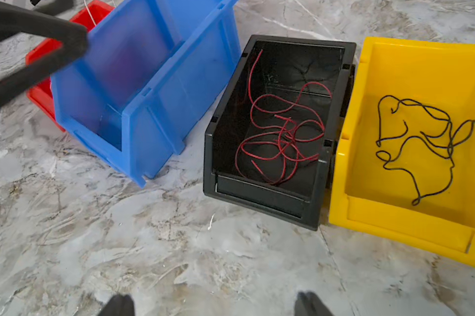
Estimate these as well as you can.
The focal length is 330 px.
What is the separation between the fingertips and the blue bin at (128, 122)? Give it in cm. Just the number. 26.6
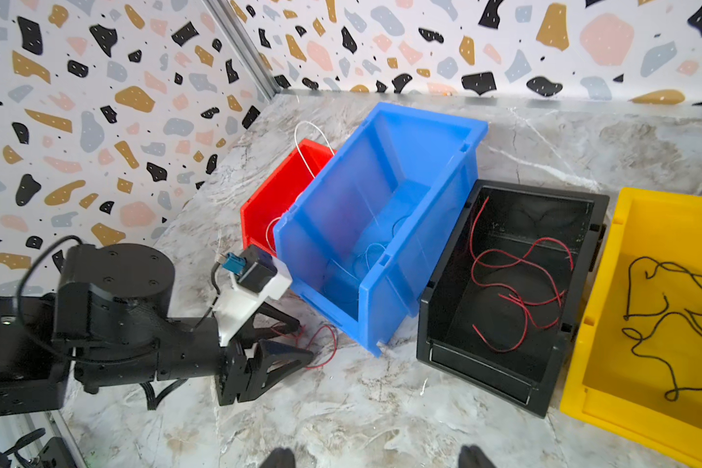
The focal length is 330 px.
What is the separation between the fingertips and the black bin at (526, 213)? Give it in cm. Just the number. 30.9
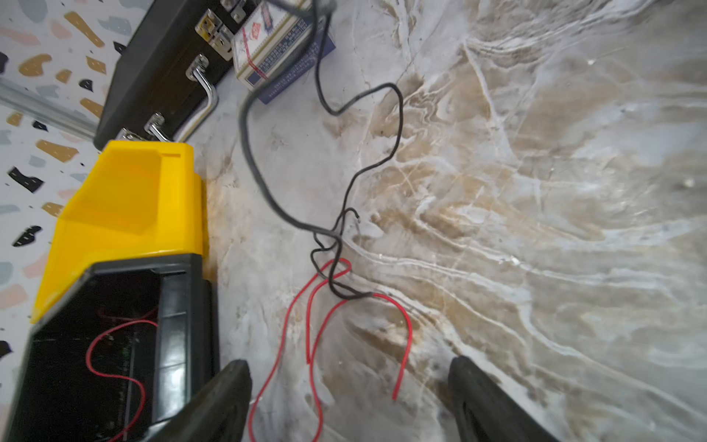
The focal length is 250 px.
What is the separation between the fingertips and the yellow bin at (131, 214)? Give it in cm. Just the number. 32.4
